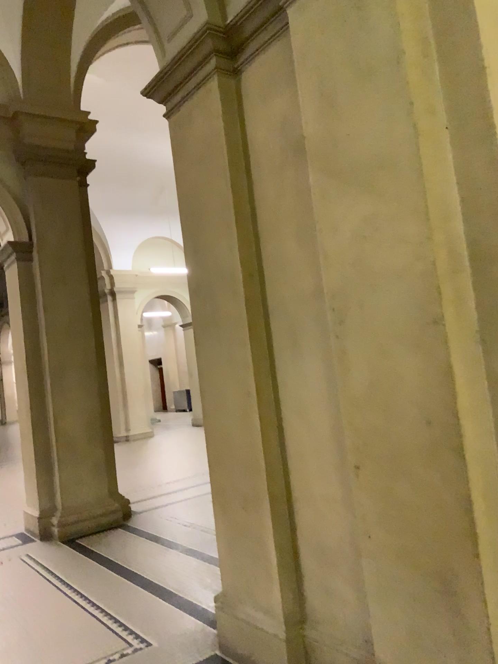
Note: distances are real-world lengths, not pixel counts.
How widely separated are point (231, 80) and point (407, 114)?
1198mm

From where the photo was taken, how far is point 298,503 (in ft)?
8.61

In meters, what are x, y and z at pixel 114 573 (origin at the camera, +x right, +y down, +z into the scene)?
(-1.05, 1.94, 4.31)

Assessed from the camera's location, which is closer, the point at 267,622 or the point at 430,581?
the point at 430,581

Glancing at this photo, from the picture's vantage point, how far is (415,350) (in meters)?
1.94

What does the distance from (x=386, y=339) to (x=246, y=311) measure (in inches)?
35.6

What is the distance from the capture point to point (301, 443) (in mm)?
2580

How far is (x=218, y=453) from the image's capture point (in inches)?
117

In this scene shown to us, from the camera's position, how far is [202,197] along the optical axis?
2969 mm

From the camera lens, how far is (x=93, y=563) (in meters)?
4.60

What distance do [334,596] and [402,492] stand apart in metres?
0.76

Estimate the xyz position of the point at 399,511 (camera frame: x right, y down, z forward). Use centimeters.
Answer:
(55, 68, 201)

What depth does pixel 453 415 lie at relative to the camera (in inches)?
72.0

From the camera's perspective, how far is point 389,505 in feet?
6.74

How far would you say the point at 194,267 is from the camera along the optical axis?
9.97ft

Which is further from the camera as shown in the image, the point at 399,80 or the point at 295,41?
the point at 295,41

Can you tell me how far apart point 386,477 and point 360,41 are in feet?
5.34

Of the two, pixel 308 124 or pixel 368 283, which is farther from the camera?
pixel 308 124

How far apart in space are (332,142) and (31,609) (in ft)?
11.8

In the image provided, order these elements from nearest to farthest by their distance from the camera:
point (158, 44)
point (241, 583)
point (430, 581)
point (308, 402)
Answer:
point (430, 581)
point (308, 402)
point (241, 583)
point (158, 44)

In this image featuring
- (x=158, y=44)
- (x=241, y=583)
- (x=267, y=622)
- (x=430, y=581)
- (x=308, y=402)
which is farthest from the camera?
(x=158, y=44)

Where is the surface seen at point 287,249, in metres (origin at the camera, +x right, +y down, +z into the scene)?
(0.19, -0.36, 2.59)

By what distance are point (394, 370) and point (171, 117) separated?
2096 millimetres
